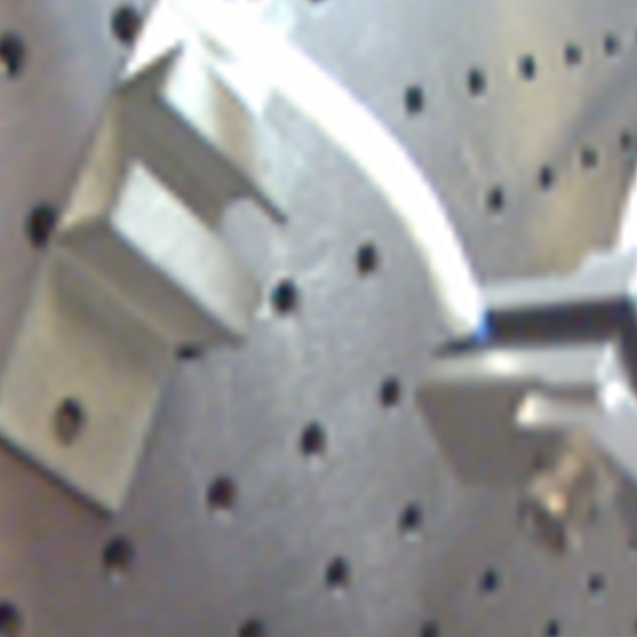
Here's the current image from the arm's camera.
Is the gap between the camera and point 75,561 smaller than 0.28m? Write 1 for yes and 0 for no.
1

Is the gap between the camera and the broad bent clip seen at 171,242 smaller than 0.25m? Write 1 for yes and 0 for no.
1

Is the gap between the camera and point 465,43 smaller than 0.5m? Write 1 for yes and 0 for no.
1

